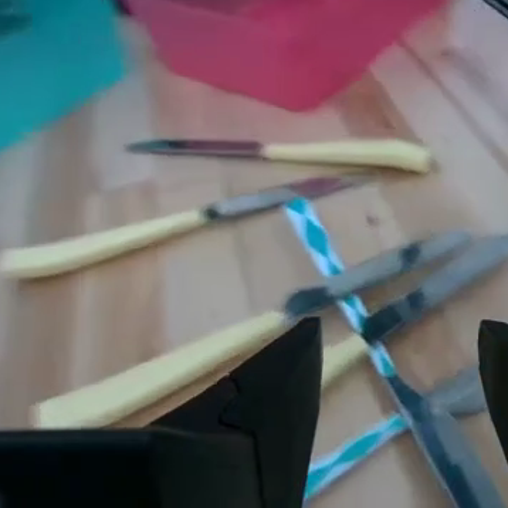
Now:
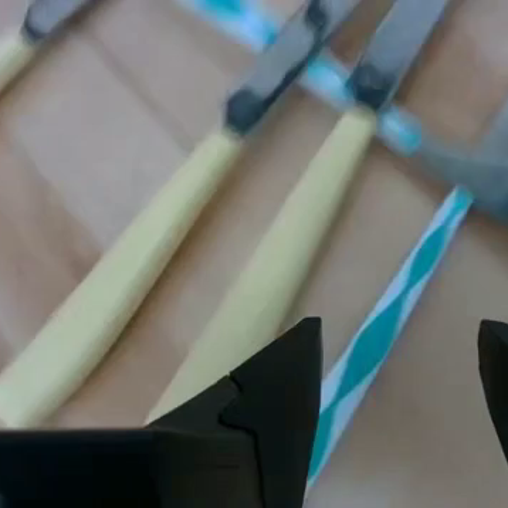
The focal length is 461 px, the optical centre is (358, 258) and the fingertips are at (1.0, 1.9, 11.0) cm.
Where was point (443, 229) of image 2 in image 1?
[379, 435]
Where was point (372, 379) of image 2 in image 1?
out of view
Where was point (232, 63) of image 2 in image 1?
[304, 276]
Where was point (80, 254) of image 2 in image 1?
[152, 347]
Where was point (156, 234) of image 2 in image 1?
[211, 352]
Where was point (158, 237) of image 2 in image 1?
[211, 354]
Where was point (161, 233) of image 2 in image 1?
[214, 352]
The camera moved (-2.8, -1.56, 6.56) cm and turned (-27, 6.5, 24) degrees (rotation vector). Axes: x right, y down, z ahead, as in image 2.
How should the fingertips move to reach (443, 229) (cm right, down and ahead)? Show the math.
In image 1: (379, 435)
Lens distortion: small
Corrected for the turn = (379, 435) rotated by (27, -6.5, -24) degrees = (349, 204)
Disparity in x = 349 - 443 = -94 px
Pixels from centre = 349 - 358 = -9 px
Depth = (focal length * move right - pixels from centre * move ahead) / disparity = (461 * (-2.8) - (-9) * 6.56) / (-94) = (-1290.8 - (-59.04)) / (-94) = -1231.76 / (-94) = 13.1 cm
Right of the camera = (x - centre x) * depth / focal length = (443 - 358) * 13.1 / 461 = 2.4 cm
Down from the camera = (y - centre y) * depth / focal length = (229 - 258) * 13.1 / 461 = -0.8 cm
Offset = (right, down, depth) - fingertips = (2.4, -0.8, 13.1) - (1.0, 1.9, 11.0) = (1.4, -2.7, 2.1) cm
Between the fingers? no
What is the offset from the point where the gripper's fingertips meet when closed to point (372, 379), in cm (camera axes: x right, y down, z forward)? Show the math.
In image 1: out of view, so can't triangulate
Depth ≈ 12.4 cm
Right of the camera = (x - centre x) * depth / focal length = (372 - 358) * 12.4 / 461 = 0.4 cm
Down from the camera = (y - centre y) * depth / focal length = (379 - 258) * 12.4 / 461 = 3.3 cm
Offset = (right, down, depth) - fingertips = (0.4, 3.3, 12.4) - (1.0, 1.9, 11.0) = (-0.6, 1.4, 1.4) cm
Between the fingers? maybe
